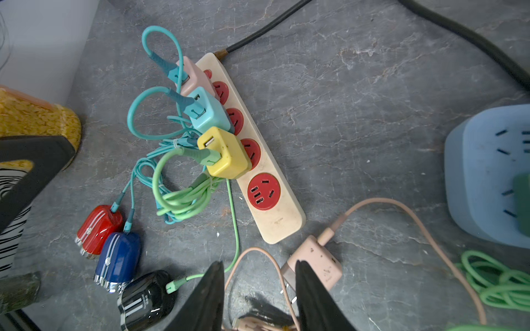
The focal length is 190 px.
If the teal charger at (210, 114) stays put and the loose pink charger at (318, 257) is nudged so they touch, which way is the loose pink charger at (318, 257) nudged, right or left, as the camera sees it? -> Left.
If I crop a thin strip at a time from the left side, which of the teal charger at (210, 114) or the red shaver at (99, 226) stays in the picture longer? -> The teal charger.
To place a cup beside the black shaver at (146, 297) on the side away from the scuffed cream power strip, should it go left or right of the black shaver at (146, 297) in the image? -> Left.
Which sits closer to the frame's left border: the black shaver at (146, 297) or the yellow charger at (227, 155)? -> The black shaver.
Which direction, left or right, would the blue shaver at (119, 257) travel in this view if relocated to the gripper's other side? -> Right.
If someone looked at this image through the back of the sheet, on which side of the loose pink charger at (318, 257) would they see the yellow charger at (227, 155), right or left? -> Right.
